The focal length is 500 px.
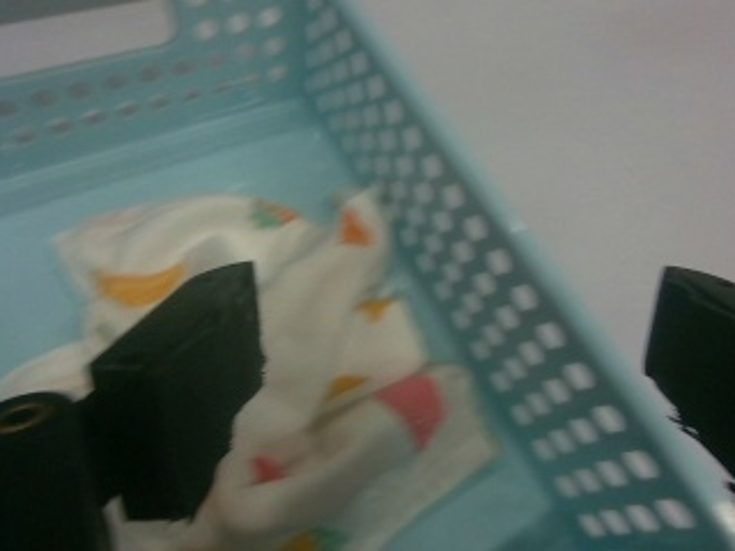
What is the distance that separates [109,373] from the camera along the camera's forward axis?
2.51 inches

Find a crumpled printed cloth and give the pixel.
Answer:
(315,354)

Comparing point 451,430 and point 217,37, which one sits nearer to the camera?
point 451,430

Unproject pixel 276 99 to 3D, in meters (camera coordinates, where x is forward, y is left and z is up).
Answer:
(0.282, 0.050, 0.098)

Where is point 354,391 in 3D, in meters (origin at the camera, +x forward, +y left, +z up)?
(0.183, 0.004, -0.042)

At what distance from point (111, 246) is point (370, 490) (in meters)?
0.152

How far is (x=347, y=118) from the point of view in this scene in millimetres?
240

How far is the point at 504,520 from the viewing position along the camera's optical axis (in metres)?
0.193

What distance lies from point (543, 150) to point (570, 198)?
0.036m

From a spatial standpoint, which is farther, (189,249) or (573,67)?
(573,67)

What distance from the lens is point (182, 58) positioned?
0.244m

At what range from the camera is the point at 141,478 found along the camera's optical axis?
0.217ft

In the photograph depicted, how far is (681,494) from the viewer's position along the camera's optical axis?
5.23 inches

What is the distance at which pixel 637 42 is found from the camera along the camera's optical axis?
342mm

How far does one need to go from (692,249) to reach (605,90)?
4.81 inches

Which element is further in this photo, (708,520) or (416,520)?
(416,520)

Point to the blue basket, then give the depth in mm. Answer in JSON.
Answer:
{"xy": [520, 345], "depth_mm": 175}

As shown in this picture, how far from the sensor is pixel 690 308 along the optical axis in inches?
3.06

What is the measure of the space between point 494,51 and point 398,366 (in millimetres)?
241
